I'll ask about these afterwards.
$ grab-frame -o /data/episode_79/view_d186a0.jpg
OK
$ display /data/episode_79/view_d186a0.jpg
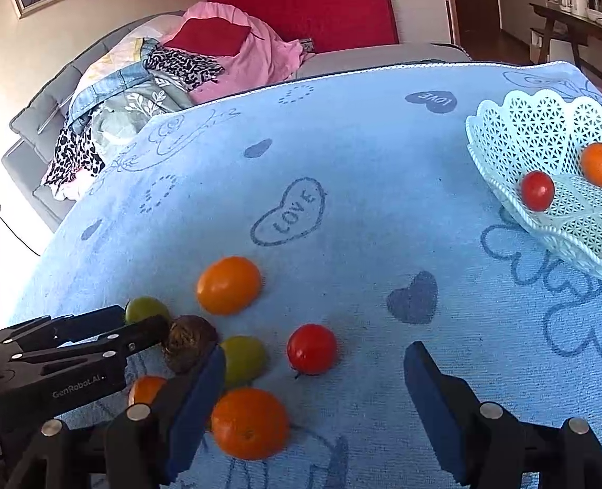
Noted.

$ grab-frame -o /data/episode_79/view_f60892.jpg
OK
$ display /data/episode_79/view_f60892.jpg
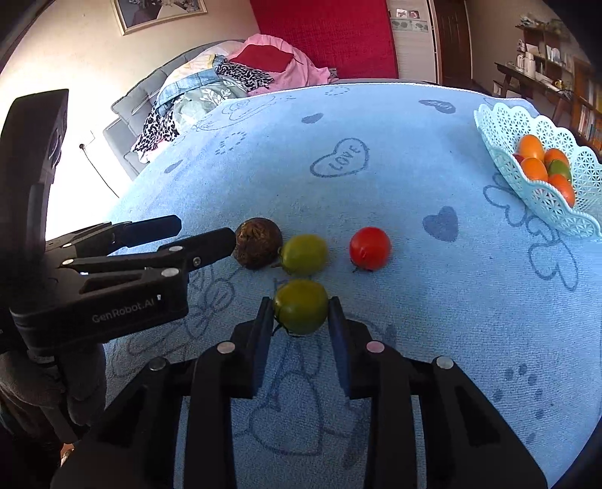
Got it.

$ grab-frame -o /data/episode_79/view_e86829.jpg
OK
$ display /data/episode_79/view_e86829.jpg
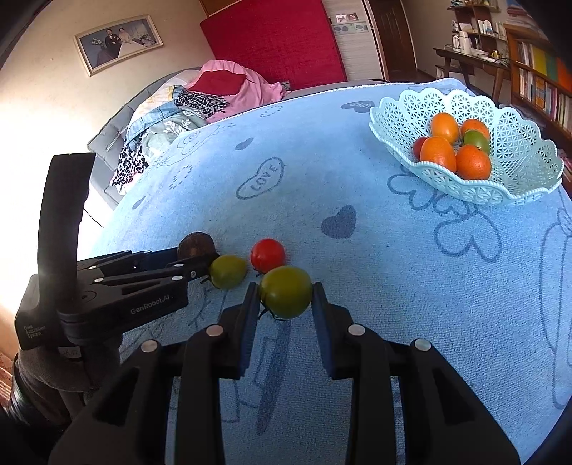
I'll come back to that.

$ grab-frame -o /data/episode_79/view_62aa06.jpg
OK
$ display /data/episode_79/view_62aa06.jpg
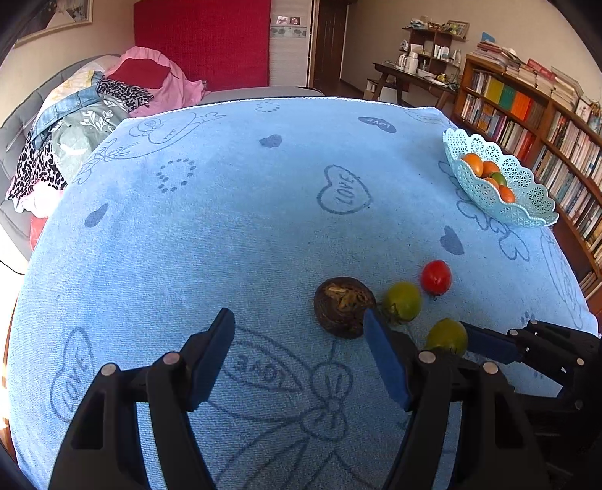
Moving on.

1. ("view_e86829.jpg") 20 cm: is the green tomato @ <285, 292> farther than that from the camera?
nope
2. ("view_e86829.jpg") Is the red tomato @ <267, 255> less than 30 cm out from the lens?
yep
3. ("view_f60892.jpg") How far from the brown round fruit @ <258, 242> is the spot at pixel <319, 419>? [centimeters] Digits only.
12.1
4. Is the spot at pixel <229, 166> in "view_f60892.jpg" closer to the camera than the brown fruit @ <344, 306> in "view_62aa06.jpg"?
nope
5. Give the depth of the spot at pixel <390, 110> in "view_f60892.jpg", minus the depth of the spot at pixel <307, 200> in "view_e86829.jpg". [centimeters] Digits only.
7.0
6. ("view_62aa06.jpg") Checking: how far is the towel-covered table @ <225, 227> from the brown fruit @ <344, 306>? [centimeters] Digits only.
11.7
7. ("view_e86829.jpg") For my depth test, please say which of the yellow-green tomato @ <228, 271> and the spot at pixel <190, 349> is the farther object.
yellow-green tomato @ <228, 271>
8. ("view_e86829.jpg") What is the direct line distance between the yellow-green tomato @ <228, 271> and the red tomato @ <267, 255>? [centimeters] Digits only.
3.6
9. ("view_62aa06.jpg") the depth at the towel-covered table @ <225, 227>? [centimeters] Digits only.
19.0
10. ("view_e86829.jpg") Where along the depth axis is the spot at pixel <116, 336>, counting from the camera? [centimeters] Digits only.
8.4
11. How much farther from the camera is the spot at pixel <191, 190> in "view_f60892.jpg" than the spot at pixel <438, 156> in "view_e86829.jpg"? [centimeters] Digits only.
11.6
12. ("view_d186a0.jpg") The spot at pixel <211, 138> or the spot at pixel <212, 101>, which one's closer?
spot at pixel <211, 138>
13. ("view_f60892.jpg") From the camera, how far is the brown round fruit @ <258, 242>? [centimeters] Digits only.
16.0
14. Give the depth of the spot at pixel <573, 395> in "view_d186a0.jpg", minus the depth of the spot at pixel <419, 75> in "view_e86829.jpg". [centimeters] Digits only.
-271.6
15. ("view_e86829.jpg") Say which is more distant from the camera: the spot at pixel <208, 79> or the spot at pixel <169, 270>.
spot at pixel <208, 79>
